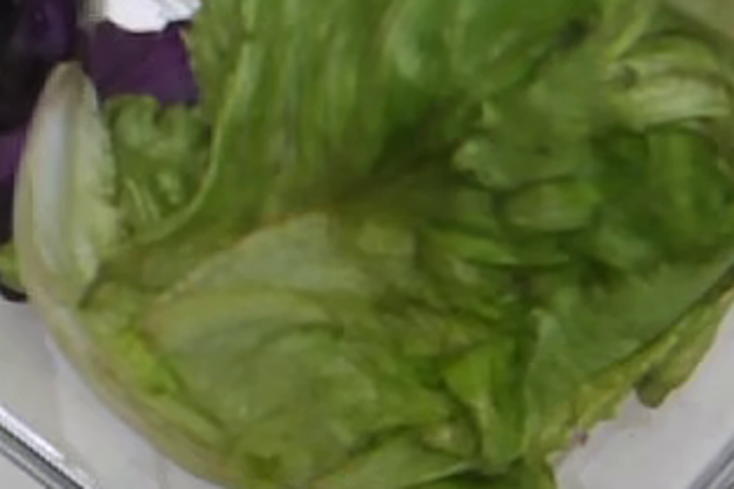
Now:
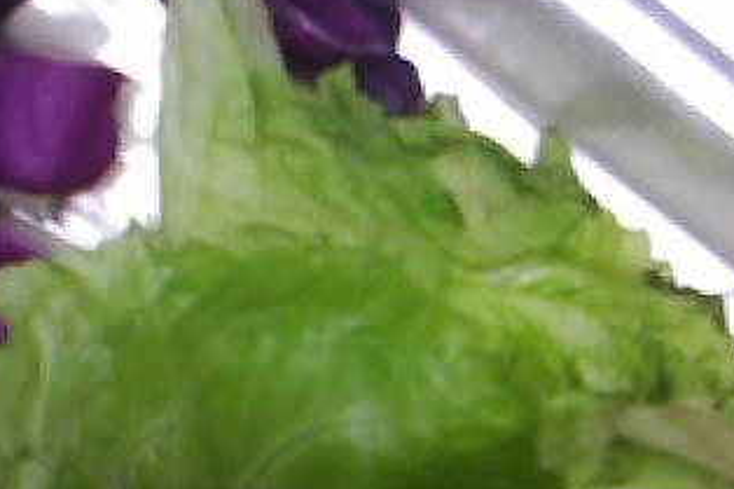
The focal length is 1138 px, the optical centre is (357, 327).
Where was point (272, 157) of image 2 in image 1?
out of view
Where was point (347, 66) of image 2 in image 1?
out of view
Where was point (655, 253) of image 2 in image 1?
out of view
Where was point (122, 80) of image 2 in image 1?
out of view
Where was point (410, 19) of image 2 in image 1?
out of view
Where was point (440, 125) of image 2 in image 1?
out of view
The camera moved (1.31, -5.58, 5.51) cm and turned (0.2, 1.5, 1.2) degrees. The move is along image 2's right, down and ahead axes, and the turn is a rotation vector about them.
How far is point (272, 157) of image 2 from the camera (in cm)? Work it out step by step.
Match in image 1: out of view, so can't triangulate
Depth ≈ 12.1 cm
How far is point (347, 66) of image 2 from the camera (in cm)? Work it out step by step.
Match in image 1: out of view, so can't triangulate
Depth ≈ 12.2 cm
